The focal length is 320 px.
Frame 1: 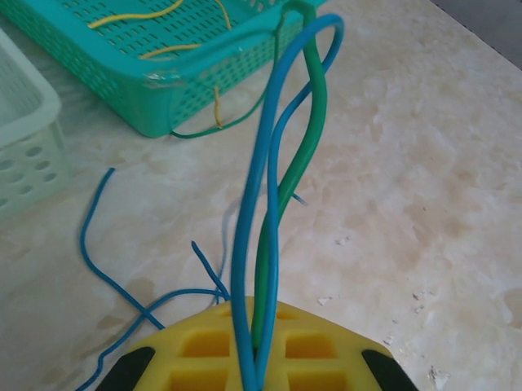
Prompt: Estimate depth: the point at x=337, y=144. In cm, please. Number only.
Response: 30.4

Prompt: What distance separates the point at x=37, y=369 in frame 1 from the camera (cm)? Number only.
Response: 17.4

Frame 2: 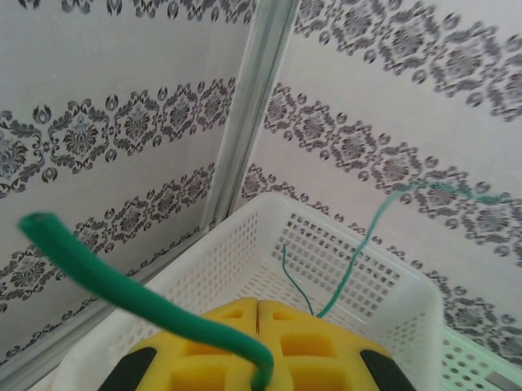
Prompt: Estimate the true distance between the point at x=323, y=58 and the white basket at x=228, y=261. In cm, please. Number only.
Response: 28.0

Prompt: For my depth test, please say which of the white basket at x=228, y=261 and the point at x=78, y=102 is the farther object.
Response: white basket at x=228, y=261

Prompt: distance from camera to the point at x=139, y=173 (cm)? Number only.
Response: 36.2

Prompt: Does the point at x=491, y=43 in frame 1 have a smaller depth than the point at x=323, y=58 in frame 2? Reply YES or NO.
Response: NO

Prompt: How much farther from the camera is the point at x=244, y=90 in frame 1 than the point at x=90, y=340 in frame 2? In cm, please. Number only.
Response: 7.0

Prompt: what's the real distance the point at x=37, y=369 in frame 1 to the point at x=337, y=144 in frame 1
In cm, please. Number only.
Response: 27.7

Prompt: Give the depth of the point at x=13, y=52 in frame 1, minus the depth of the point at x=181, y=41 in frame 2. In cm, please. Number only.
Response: -14.3

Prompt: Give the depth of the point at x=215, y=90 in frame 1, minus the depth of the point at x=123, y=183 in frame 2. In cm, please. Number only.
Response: -9.5

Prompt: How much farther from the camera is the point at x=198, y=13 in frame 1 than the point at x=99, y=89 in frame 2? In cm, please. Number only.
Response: 7.5

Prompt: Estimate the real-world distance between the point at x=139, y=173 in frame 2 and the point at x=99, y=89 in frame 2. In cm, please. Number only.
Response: 11.7

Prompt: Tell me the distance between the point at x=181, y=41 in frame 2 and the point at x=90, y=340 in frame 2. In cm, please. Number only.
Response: 27.4

